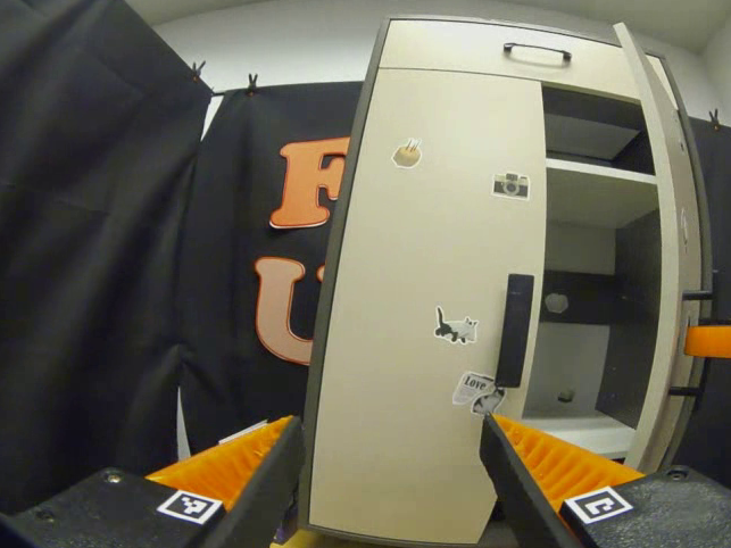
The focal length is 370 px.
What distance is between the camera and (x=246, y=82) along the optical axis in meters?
1.118

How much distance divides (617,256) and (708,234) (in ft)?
1.023

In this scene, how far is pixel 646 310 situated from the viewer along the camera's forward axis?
1.641 ft

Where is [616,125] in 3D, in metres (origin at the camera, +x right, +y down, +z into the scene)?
(0.445, -0.293, 0.481)

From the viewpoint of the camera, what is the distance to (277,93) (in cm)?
108.0

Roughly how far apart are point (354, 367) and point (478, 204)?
279 mm

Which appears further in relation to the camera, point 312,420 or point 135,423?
point 135,423

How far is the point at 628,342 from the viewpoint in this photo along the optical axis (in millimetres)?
552

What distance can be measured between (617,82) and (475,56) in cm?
24.6

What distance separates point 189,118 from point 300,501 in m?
1.200

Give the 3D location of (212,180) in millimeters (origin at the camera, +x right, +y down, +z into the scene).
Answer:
(-490, -324, 1040)

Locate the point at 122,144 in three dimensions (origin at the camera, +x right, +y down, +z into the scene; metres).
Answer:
(-0.653, -0.362, 0.745)

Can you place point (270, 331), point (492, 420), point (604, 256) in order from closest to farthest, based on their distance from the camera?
1. point (492, 420)
2. point (604, 256)
3. point (270, 331)

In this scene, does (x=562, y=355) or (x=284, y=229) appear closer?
(x=562, y=355)

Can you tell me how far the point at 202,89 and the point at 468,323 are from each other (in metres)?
1.219

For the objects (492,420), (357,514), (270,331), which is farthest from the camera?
(270,331)

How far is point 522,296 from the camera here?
0.376m

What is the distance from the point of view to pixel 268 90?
3.582 ft

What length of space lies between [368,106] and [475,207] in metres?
0.234

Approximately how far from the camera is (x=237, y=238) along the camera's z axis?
103.4cm

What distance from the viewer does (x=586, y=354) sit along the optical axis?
0.654 metres

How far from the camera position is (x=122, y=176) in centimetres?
76.9
